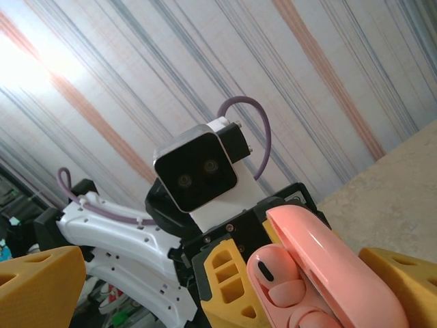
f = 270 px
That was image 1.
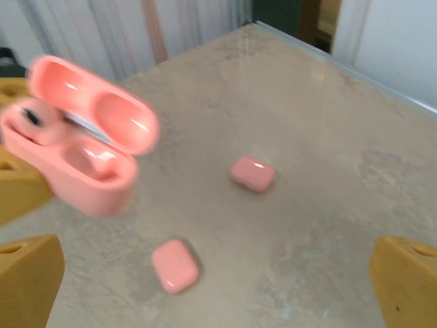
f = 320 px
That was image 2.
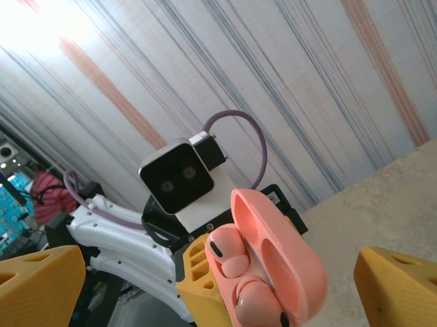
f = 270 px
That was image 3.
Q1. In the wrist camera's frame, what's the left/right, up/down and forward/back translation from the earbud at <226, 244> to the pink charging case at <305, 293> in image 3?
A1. Right by 2.2cm / down by 0.4cm / back by 3.5cm.

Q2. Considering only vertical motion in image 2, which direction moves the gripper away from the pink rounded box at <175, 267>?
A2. Up.

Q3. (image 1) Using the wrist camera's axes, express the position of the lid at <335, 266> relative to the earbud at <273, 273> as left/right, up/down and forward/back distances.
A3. Right by 1.4cm / up by 1.0cm / back by 1.9cm.

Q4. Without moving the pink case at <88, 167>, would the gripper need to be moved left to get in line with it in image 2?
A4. Yes.

